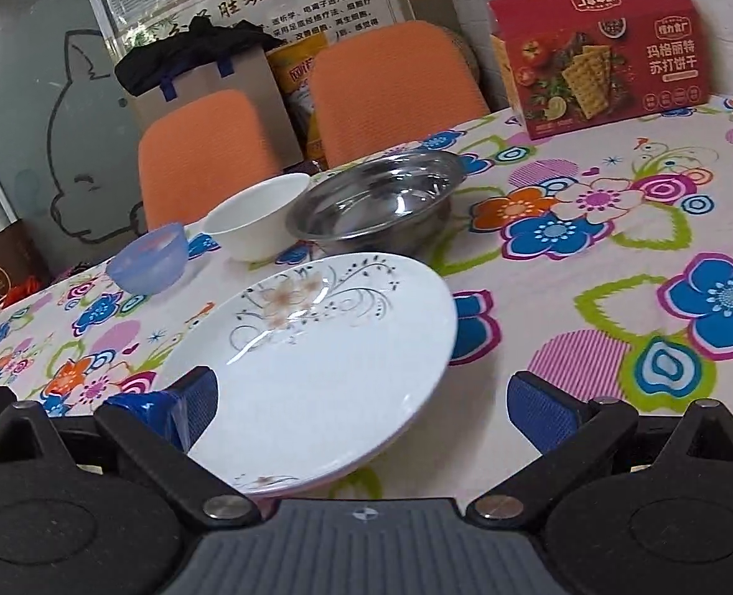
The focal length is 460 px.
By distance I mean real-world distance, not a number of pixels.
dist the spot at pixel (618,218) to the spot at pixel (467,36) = 123.0 centimetres
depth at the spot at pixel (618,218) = 28.1 centimetres
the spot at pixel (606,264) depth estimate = 25.1 centimetres
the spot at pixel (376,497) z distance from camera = 18.4 centimetres
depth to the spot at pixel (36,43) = 116.7 centimetres
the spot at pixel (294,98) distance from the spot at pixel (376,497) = 127.4 centimetres
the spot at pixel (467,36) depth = 124.8 centimetres
